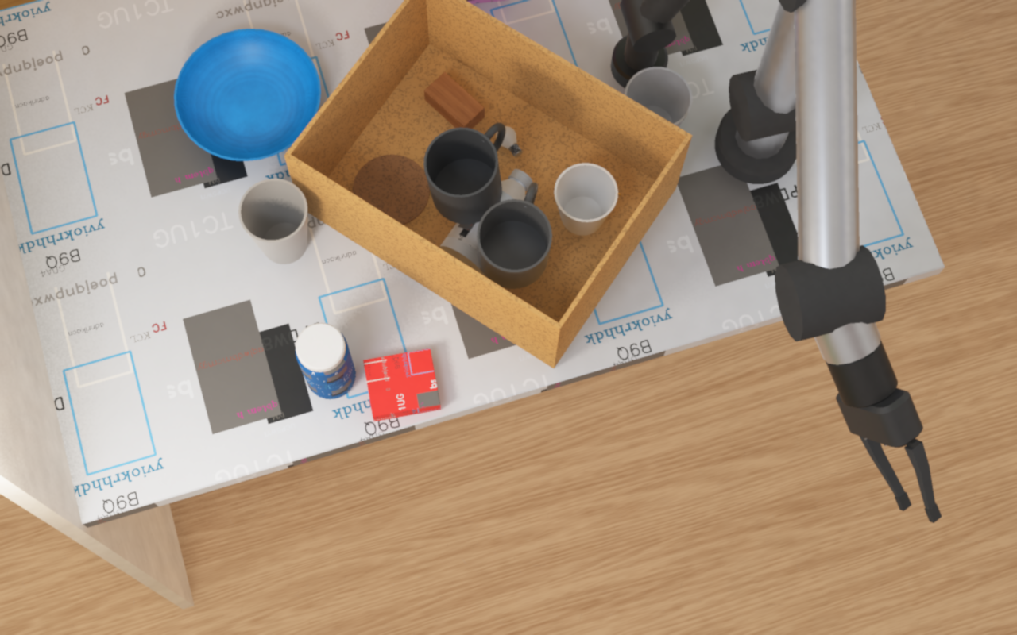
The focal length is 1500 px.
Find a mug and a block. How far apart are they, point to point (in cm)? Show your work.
Mug: pixel (465, 172), depth ≈ 192.7 cm
Block: pixel (454, 102), depth ≈ 200.6 cm
Gap in the image plane ≈ 10.2 cm
Depth gap = 200.6 - 192.7 = 7.9 cm
Straight-line distance = √(gap in the image plane² + depth gap²) = √(10.2² + 7.9²) = 12.9 cm
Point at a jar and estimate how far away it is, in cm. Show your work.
Location: (325, 360)
Edge pixels: (301, 369), (350, 353)
Span in the image = √((350 - 301)² + (369 - 353)²) = 52 px
Real span ≈ 6.2 cm
Depth = focal length · real span / span in the image = 1500 · 6.2 / 52 = 178.8 cm
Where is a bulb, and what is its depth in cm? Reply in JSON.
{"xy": [511, 142], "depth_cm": 199.9}
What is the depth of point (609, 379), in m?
2.691
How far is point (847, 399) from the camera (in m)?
1.639
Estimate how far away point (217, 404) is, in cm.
190.9
